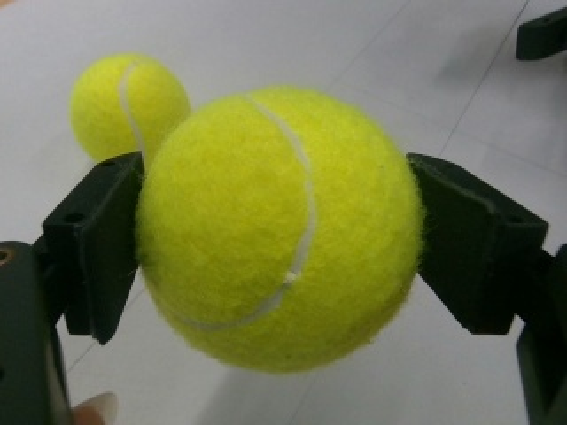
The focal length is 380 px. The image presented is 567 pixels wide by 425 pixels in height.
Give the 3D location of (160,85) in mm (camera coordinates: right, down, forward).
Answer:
(-64, -65, 192)

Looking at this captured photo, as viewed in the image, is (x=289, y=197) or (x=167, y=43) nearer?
(x=289, y=197)

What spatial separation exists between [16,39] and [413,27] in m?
0.348

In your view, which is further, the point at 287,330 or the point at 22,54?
the point at 22,54

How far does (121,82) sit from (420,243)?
15.9cm

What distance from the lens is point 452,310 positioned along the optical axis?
9.5cm

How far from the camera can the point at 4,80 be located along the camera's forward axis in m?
0.267

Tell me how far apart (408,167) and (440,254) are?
0.023 m

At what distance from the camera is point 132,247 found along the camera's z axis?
95 mm

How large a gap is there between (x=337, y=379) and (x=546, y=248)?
0.143 m

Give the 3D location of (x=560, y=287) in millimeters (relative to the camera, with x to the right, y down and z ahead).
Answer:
(49, 13, 72)

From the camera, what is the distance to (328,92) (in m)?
0.293

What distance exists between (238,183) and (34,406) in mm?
51

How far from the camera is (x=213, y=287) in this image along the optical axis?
0.264ft

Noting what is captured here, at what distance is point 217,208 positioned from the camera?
7.9 cm

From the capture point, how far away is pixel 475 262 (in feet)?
0.286

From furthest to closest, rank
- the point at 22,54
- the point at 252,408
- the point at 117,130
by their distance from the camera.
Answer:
the point at 22,54
the point at 117,130
the point at 252,408

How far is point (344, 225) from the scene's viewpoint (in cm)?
8.0

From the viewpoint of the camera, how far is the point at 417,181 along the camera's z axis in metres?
0.106

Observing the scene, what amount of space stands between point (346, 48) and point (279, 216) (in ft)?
0.972

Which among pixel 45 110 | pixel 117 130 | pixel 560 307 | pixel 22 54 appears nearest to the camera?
pixel 560 307

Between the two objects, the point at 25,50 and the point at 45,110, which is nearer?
the point at 45,110

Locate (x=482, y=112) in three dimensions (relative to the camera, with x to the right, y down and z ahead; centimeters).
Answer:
(14.5, -7.4, 29.5)
